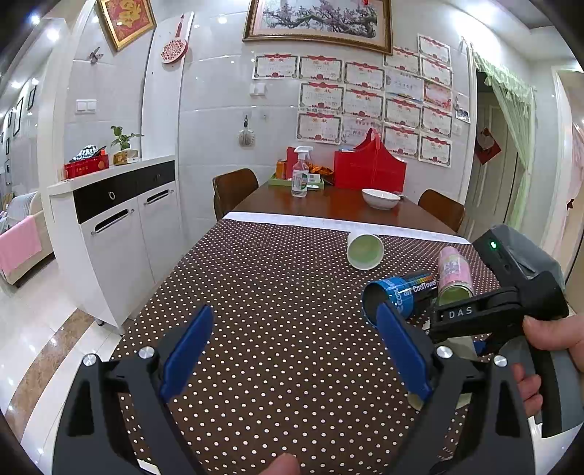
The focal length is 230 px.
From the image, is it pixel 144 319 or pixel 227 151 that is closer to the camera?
pixel 144 319

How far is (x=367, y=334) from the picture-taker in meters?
0.279

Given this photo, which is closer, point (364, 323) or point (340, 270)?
point (364, 323)

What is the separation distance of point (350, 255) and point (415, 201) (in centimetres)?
127.2

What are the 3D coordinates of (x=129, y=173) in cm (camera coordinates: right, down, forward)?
(-87.3, -38.1, 91.8)

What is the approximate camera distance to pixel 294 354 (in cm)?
24.3

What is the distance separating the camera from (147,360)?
0.062 metres

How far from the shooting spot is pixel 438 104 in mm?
1085

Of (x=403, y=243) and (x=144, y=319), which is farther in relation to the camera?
(x=403, y=243)

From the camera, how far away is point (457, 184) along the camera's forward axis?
1308 mm

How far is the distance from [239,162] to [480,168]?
7.953 ft

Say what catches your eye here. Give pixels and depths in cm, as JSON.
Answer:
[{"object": "brown dotted tablecloth", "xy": [274, 292], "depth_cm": 34.9}, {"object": "bowl", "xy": [380, 198], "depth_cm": 83.0}]

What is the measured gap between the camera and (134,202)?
0.999 m

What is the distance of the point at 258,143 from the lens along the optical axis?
1.323 metres

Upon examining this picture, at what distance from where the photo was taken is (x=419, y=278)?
29.0 cm

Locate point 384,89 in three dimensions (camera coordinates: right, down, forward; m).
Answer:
(0.579, -0.990, 1.102)

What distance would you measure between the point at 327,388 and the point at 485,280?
0.487 meters

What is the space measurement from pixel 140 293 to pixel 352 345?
131.8 centimetres
